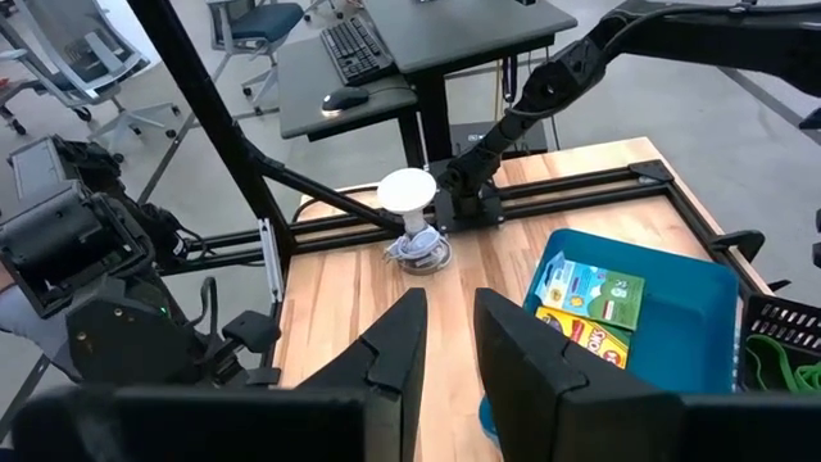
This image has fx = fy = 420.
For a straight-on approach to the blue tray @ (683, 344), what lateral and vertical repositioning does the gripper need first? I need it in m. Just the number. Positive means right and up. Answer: [0.280, -0.211]
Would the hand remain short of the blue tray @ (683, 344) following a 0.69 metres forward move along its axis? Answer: No.
